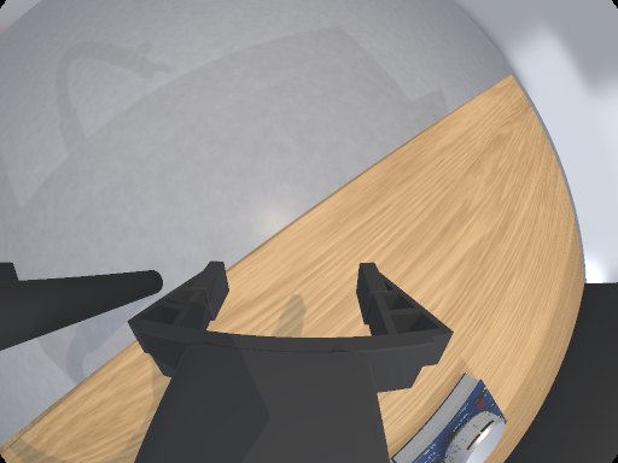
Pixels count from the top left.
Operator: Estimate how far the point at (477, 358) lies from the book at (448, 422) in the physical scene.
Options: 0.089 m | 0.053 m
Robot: 0.089 m
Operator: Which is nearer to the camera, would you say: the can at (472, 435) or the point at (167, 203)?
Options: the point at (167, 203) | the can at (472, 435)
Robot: the can at (472, 435)
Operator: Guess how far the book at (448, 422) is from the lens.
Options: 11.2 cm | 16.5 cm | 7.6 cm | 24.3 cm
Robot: 16.5 cm
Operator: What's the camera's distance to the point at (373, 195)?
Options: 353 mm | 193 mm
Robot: 193 mm
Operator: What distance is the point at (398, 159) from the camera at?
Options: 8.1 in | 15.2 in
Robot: 8.1 in
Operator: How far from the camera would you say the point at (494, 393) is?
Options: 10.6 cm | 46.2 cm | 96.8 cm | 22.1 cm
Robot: 22.1 cm
